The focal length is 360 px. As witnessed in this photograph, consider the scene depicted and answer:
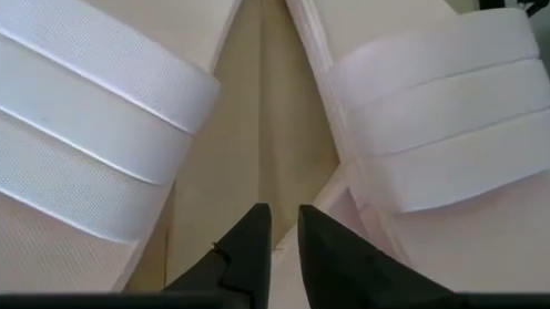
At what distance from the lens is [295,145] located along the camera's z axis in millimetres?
217

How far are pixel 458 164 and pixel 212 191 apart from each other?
0.116 m

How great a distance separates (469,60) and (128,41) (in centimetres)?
13.6

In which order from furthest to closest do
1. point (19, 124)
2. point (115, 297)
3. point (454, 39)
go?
point (454, 39), point (19, 124), point (115, 297)

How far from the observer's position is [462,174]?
14.8cm

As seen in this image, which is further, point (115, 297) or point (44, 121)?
point (44, 121)

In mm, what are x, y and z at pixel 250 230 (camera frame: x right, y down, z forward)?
(-6, 18, 84)

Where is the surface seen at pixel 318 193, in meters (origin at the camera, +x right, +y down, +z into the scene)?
(0.025, 0.023, 0.212)

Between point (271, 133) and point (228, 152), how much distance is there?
3.0cm

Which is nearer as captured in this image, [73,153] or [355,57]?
[73,153]

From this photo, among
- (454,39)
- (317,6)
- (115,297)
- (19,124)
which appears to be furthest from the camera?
(317,6)

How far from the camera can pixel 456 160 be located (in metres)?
0.149

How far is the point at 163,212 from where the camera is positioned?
17.8cm

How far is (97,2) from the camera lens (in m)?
0.163

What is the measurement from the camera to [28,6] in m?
0.116

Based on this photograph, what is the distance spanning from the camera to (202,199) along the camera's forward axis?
0.187m

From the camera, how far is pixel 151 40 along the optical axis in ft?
0.412

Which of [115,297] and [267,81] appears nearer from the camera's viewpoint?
[115,297]

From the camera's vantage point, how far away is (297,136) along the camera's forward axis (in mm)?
218

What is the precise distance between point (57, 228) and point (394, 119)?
15.3 cm

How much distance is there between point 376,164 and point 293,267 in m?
0.067

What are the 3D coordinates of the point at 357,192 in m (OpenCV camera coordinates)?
(0.039, 0.018, 0.176)

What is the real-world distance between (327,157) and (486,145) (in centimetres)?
8.8
